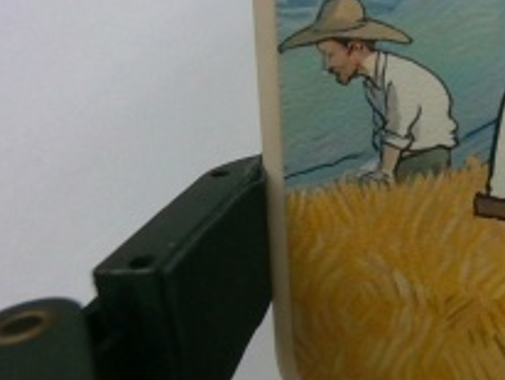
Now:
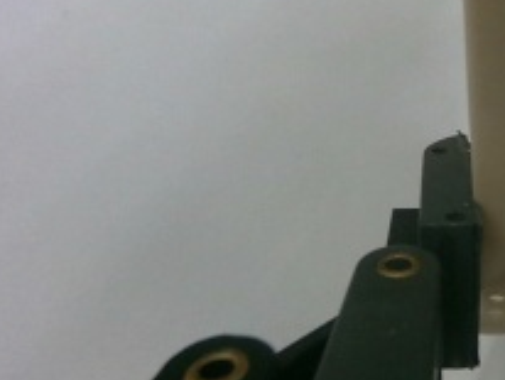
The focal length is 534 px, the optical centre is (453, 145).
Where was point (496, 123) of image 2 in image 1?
moved
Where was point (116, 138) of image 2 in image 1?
hidden
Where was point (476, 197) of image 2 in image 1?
moved
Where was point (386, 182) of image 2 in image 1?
out of view
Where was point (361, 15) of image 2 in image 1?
out of view
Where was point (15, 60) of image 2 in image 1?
out of view
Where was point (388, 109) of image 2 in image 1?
out of view
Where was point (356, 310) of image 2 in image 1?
on the gripper
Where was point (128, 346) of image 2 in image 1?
hidden
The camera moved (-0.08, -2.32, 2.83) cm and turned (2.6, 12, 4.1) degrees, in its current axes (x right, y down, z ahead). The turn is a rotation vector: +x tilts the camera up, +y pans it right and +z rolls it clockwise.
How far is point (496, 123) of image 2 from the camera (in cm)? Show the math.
Match in image 1: it moved, so can't triangulate
Depth by eye ~ 7.3 cm
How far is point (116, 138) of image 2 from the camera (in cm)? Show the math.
Match in image 1: hidden, so can't triangulate
Depth by eye ~ 18.9 cm
